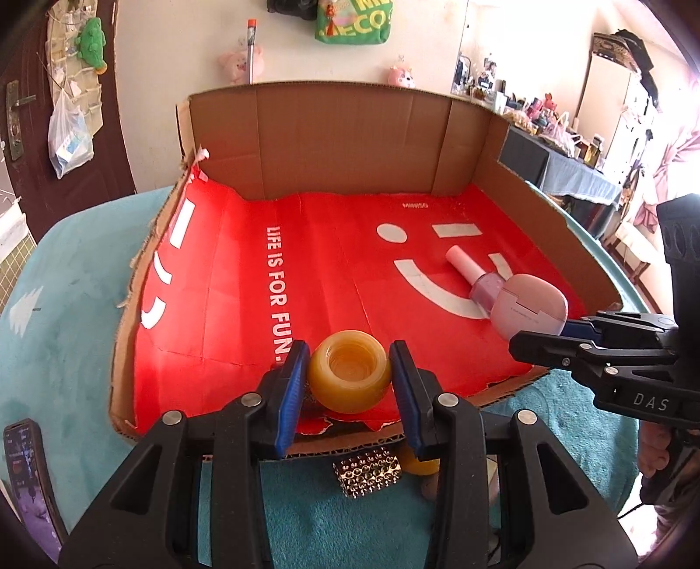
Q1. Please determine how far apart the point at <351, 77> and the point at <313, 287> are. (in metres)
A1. 1.276

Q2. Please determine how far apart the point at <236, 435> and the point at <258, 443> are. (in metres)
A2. 0.007

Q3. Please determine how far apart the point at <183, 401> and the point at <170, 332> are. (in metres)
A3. 0.044

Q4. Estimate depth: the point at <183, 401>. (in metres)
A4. 0.119

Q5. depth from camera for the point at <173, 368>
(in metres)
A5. 0.128

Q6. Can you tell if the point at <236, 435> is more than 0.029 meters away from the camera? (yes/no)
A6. Yes

